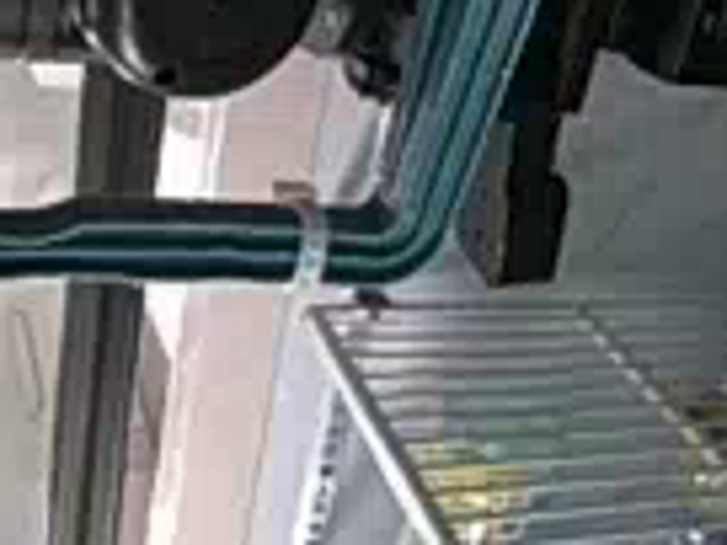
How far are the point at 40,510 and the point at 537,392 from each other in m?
0.322

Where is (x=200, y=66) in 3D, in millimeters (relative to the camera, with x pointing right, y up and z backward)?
(-50, 63, -353)

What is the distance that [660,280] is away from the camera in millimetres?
694

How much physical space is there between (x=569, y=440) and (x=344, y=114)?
0.267 meters

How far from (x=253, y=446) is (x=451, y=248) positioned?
0.157 meters

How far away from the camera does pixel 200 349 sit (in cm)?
61.1

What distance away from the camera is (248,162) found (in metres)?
0.586

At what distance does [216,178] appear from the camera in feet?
1.924

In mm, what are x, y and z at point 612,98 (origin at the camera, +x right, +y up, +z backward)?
(131, 93, -617)

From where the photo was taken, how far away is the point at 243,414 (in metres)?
0.639

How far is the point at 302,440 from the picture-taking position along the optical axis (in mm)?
664

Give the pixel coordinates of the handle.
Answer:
(141, 248)

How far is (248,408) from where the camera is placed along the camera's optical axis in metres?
0.638

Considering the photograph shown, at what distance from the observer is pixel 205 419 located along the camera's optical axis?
0.633 metres
